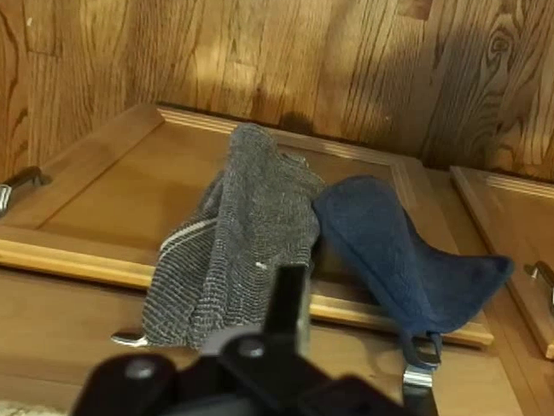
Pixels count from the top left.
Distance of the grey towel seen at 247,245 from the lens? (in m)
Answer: 0.514
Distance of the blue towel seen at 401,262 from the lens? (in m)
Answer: 0.527
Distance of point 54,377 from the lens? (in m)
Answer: 0.399
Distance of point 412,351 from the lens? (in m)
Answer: 0.431
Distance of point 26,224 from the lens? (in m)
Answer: 0.617
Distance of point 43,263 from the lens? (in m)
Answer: 0.527
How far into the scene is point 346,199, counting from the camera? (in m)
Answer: 0.631
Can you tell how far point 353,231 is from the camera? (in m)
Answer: 0.580
